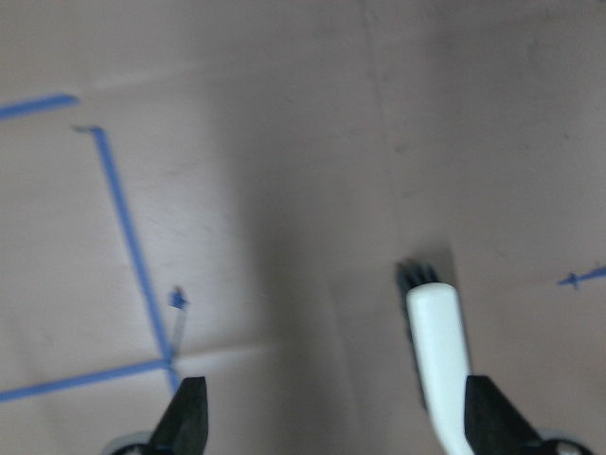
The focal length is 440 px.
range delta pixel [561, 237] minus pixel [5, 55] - 2in.
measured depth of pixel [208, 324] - 16in.
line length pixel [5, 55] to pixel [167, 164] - 6in.
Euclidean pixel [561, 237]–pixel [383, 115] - 8in.
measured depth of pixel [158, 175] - 15in.
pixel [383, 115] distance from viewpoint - 15in.
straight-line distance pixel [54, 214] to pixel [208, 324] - 7in.
